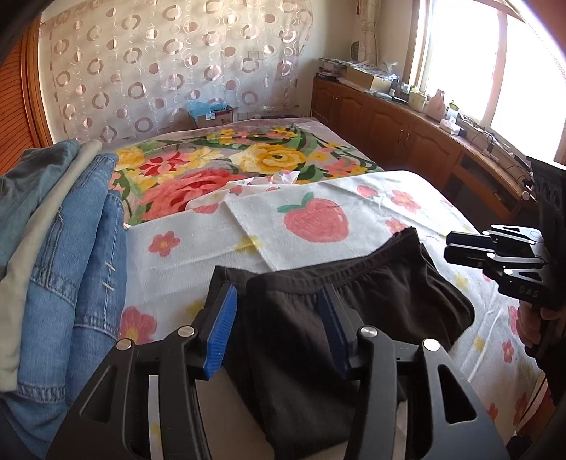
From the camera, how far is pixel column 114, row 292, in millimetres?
Roughly 144 mm from the viewpoint.
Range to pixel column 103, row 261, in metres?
It's roughly 0.143 m from the lens.
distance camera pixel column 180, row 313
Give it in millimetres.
I'd estimate 163 mm.
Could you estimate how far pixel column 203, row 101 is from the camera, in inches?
Somewhere near 59.0 in.
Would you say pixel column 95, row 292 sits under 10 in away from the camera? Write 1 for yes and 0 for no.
1
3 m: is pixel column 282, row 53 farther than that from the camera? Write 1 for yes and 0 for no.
0
